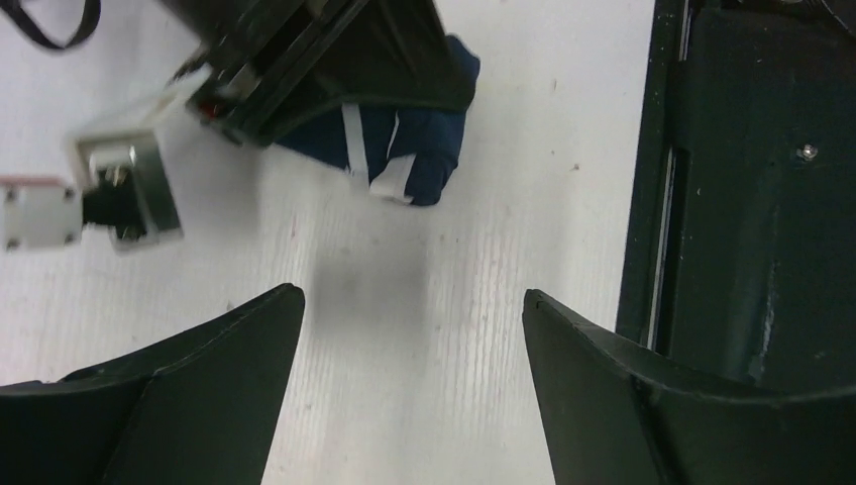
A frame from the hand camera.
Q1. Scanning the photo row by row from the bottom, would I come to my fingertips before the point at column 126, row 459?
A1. No.

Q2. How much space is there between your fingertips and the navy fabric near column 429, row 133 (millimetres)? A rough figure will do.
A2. I'd put it at 97 mm.

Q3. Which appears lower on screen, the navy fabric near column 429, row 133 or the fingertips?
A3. The fingertips are lower in the image.

